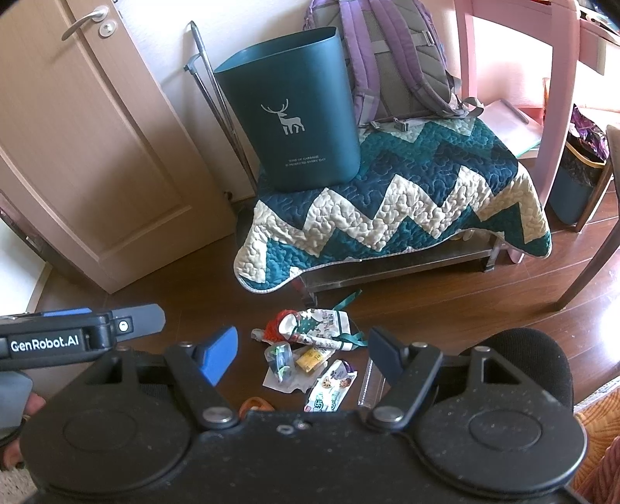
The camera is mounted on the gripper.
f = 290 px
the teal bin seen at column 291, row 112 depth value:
43.5 centimetres.
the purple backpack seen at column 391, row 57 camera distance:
57.1 centimetres.
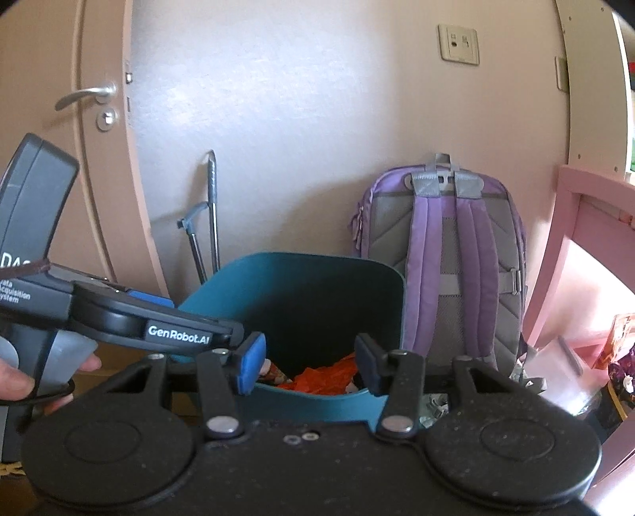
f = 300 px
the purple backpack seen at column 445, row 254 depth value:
47.6 centimetres.
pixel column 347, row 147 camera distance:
55.8 centimetres.
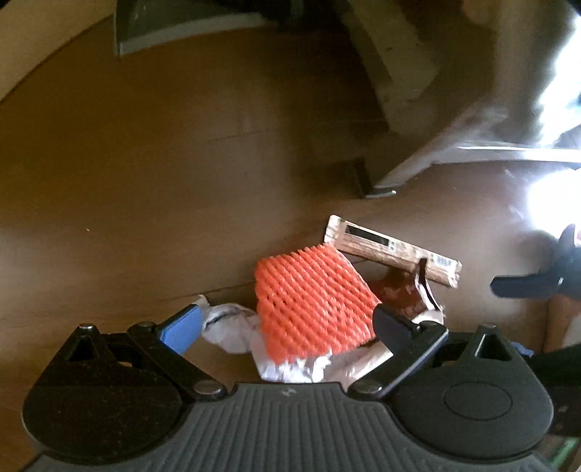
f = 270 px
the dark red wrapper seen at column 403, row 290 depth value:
25.5 centimetres.
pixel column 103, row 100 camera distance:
25.7 centimetres.
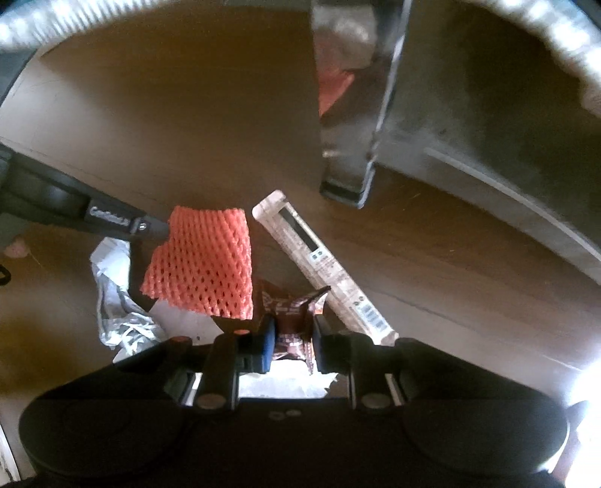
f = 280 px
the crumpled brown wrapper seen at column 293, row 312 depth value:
14.0 centimetres.
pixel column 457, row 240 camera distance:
23.2 centimetres.
